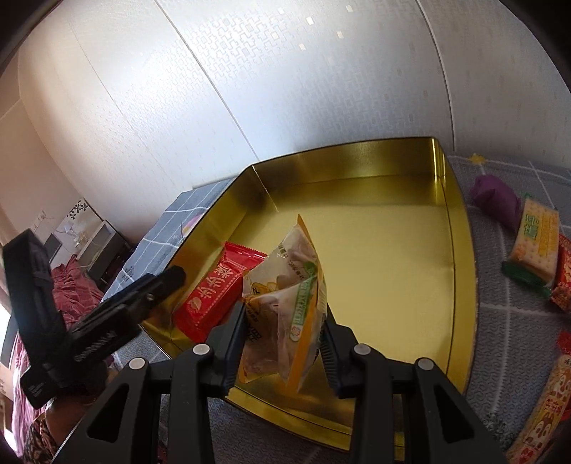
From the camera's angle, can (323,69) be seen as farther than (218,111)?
No

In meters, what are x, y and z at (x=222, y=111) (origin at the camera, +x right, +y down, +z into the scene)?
(-0.124, -0.291, 0.381)

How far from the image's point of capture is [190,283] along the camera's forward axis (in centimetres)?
26.1

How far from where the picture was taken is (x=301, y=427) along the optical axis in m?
0.10

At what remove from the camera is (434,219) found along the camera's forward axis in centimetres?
16.7

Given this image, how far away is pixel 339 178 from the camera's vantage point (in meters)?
0.28

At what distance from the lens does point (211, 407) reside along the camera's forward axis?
0.14 metres

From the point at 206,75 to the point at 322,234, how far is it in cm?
39.2

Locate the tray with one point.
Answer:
(393, 257)

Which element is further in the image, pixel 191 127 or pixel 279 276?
pixel 191 127

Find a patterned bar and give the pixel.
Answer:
[546, 403]

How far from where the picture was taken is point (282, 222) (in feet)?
0.90

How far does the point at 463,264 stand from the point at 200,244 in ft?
0.92

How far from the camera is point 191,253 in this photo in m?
0.26

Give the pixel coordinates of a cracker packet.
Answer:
(535, 243)

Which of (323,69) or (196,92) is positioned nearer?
(323,69)

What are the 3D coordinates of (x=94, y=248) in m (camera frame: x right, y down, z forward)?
(-1.687, -0.015, 1.454)

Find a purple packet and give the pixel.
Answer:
[496,200]

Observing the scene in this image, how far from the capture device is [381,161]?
8.86 inches

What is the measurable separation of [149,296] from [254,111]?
373 mm

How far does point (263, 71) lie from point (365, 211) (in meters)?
0.29
